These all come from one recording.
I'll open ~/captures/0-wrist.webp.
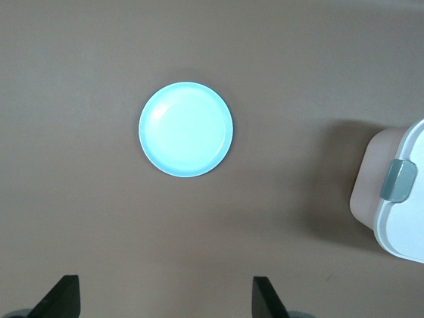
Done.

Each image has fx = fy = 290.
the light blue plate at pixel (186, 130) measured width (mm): 186
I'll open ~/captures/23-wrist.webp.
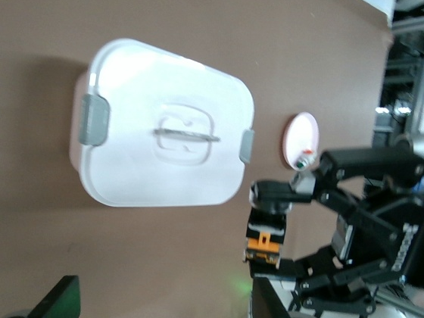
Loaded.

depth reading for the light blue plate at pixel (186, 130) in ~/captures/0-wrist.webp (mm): 587
